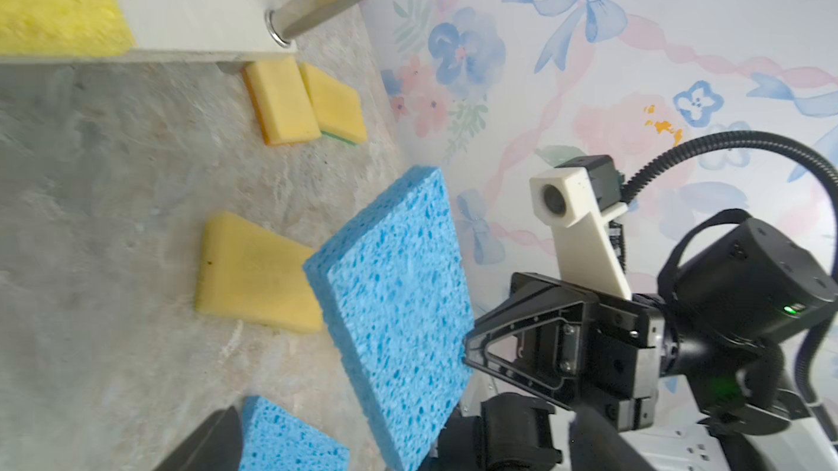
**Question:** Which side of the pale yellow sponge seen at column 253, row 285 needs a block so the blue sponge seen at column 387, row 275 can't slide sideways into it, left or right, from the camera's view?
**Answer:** Right.

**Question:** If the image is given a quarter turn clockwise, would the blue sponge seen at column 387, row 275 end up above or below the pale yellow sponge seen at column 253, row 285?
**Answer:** Below.

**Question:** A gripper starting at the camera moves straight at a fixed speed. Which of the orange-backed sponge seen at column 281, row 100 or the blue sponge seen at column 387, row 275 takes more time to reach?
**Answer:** The orange-backed sponge.

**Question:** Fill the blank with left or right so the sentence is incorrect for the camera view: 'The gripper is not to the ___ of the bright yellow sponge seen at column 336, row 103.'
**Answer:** Right.

